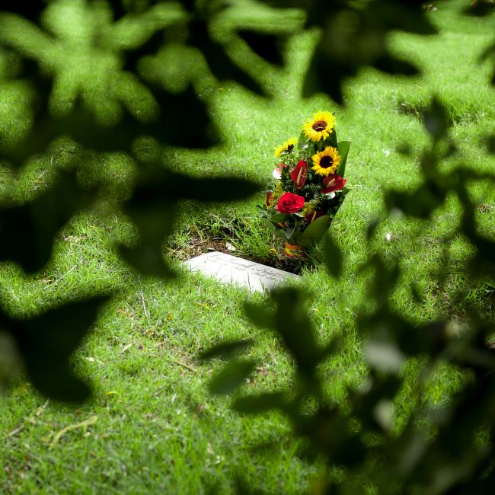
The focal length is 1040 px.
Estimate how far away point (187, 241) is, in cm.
438.7
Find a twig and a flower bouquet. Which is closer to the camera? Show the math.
Twig: pixel (72, 428), depth ~ 329.9 cm
Flower bouquet: pixel (307, 184), depth ~ 413.8 cm
Comparison: 329.9 < 413.8
Closer to the camera: twig
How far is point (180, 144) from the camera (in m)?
1.81
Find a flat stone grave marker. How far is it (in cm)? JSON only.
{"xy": [238, 271], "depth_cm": 408.3}
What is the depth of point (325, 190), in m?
4.09
